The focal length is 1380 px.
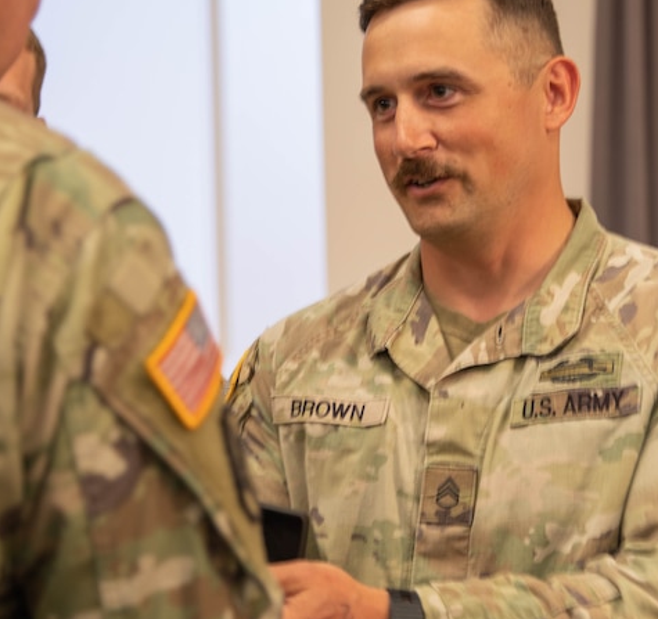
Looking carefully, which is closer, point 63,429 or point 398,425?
point 63,429

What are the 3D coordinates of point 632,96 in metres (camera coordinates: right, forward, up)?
(0.89, 4.06, 0.63)

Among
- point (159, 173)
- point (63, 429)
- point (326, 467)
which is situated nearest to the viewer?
point (63, 429)

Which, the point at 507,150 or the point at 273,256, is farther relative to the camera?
the point at 273,256

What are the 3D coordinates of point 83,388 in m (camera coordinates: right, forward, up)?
(-0.14, 0.79, -0.05)

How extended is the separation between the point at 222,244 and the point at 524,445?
2.38m

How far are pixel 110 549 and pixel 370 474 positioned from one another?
2.65 feet

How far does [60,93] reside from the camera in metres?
3.79

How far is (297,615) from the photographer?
125 centimetres

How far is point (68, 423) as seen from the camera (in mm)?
784

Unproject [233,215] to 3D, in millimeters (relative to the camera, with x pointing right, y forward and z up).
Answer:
(-268, 3838, 264)

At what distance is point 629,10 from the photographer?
4046 millimetres

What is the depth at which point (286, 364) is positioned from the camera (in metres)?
1.72

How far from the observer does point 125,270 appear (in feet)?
2.67

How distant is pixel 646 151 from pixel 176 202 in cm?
141

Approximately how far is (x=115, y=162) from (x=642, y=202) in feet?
5.07

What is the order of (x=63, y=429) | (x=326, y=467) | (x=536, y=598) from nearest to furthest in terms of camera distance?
(x=63, y=429) < (x=536, y=598) < (x=326, y=467)

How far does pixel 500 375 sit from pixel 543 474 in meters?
0.13

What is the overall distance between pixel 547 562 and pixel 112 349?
811mm

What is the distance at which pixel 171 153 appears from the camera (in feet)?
12.4

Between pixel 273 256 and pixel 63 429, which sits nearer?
pixel 63 429

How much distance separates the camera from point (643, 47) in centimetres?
409

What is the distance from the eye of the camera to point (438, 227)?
166 cm
